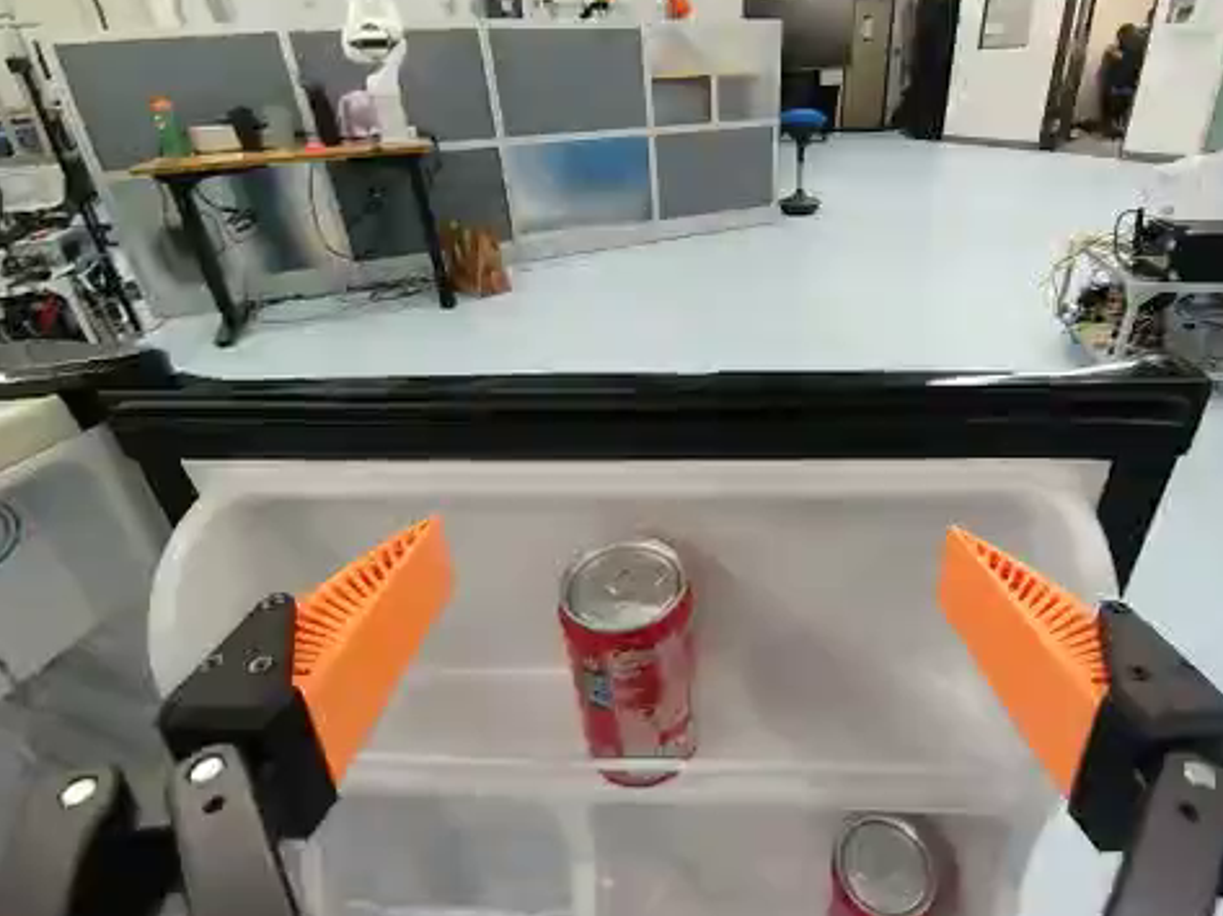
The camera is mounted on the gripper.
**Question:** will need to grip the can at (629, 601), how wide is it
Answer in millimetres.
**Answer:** roughly 49 millimetres

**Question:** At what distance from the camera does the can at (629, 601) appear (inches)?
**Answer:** Roughly 9.9 inches from the viewpoint.

